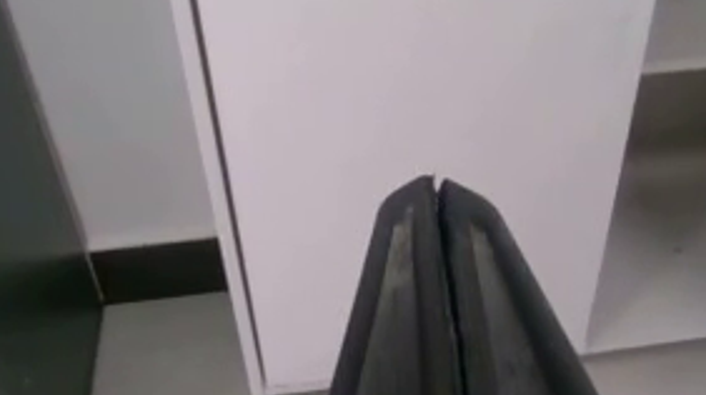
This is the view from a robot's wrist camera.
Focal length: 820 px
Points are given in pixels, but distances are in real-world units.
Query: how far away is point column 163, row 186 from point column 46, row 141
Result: 0.11 m
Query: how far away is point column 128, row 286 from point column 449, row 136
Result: 0.49 m
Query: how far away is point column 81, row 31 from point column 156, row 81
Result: 0.07 m
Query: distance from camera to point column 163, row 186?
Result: 0.78 m
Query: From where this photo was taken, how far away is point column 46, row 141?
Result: 0.73 m
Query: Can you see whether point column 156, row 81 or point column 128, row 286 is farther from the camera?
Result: point column 128, row 286
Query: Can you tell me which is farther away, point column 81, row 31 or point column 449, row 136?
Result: point column 81, row 31
